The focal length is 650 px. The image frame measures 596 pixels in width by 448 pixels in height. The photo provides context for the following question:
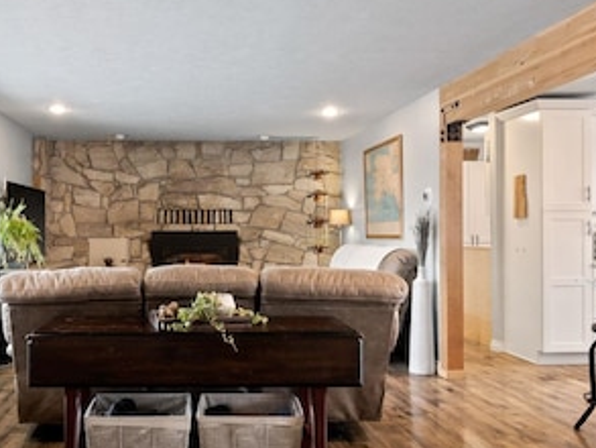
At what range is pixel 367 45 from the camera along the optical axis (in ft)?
13.7

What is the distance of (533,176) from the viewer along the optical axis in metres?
5.90

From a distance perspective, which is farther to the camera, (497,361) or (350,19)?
(497,361)

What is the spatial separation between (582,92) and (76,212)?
5345 millimetres

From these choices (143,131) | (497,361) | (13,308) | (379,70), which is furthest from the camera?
(143,131)

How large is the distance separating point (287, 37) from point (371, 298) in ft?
5.29

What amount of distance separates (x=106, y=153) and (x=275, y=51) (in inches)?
159

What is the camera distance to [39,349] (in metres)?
2.54

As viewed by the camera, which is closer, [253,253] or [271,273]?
[271,273]

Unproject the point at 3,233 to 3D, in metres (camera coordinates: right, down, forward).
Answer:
(-2.53, 0.08, 5.23)

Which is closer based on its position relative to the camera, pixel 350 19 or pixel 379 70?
pixel 350 19

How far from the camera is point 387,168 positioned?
671 centimetres

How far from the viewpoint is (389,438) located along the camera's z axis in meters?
3.60

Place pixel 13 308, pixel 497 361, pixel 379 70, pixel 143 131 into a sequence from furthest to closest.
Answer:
pixel 143 131, pixel 497 361, pixel 379 70, pixel 13 308

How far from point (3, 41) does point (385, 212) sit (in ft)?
13.7

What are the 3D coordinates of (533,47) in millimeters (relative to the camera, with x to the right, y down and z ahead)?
(1396, -1063, 4212)

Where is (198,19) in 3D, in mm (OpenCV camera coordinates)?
(-551, -1103, 3478)

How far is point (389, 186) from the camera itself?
6.65m

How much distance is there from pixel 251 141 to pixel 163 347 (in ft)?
18.2

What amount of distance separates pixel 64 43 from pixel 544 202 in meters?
4.07

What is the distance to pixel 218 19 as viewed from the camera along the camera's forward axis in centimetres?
350

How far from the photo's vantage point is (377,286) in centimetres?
353

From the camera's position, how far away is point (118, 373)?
2588 mm
